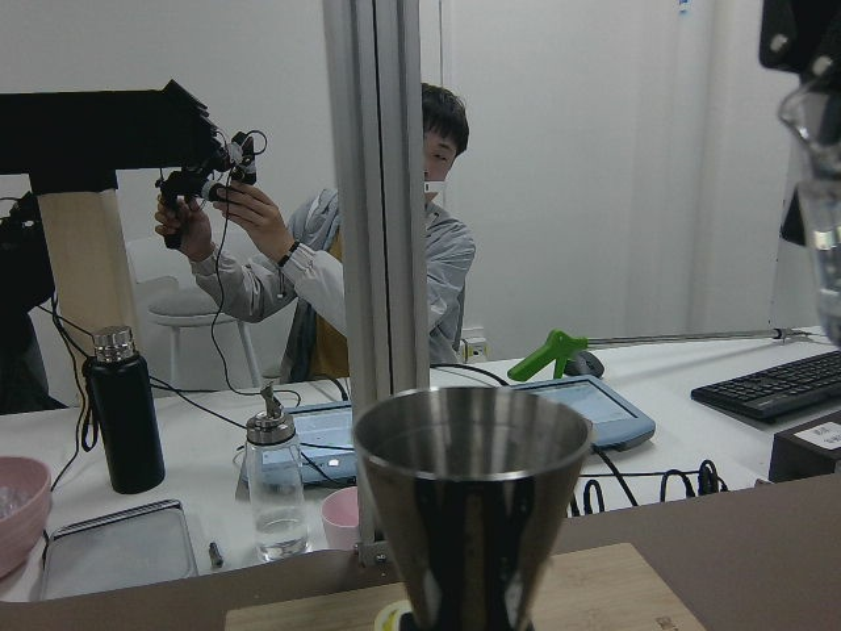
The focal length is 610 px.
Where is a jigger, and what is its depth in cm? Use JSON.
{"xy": [460, 542], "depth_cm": 13.9}
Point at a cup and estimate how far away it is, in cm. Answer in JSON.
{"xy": [339, 509], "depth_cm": 66.4}
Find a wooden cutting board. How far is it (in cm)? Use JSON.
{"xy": [606, 588], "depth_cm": 46.5}
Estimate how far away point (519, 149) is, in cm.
246.7
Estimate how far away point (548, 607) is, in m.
0.448
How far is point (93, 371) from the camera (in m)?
0.801
